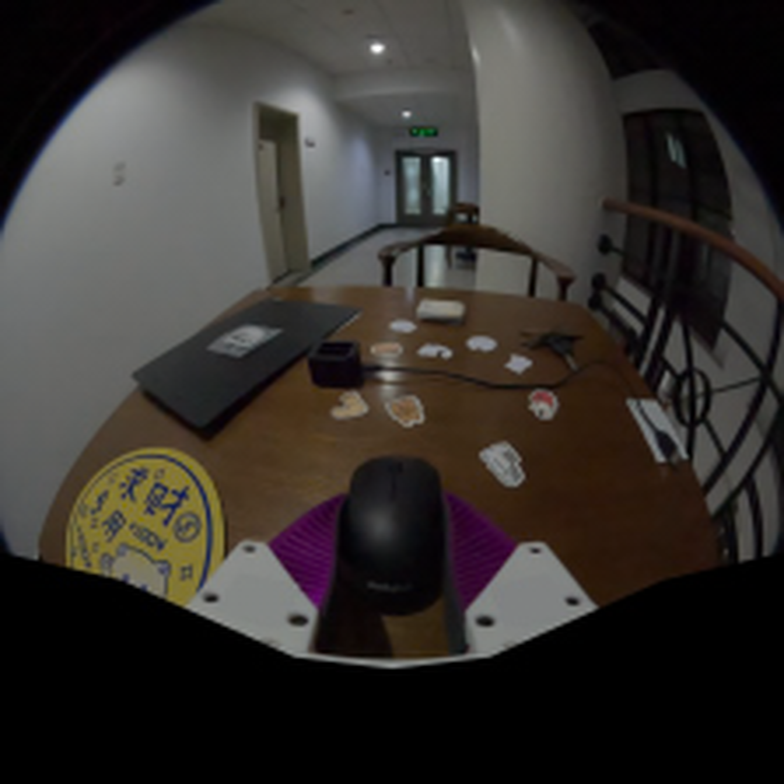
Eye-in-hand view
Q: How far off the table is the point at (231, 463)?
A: approximately 0.0 cm
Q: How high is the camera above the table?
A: approximately 18.4 cm
